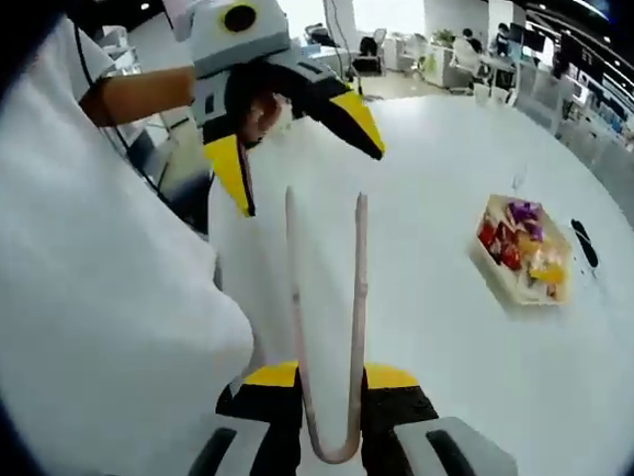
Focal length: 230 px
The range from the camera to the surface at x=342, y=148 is 19.1 in.
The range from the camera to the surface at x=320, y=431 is 7.4 in.
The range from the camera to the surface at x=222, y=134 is 4.6 in.
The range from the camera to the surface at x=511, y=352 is 7.4 in.
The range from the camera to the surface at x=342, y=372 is 8.9 in.
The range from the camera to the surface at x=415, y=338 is 9.2 in.
